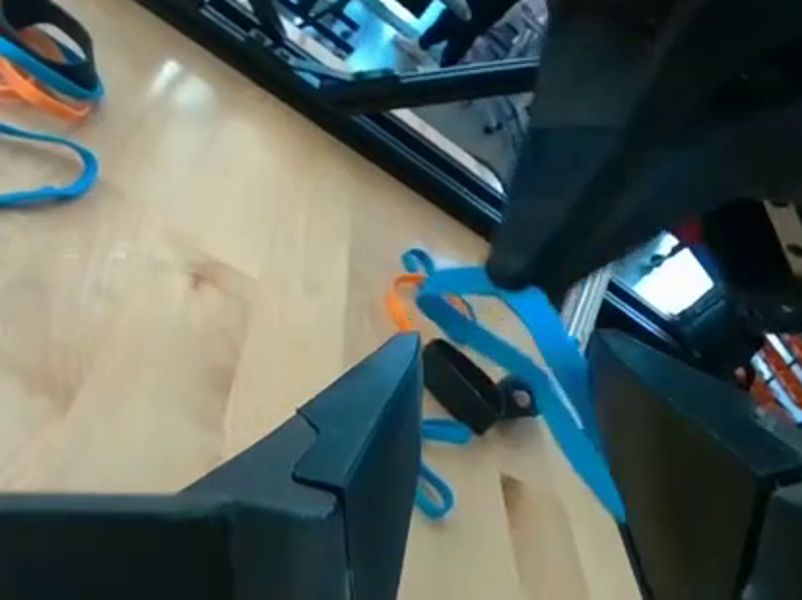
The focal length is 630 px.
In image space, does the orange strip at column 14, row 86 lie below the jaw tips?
No.
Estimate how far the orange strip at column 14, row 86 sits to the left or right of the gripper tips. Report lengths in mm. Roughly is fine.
189 millimeters to the left.
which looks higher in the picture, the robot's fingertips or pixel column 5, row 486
The robot's fingertips.
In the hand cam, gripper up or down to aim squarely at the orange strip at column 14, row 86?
Up.
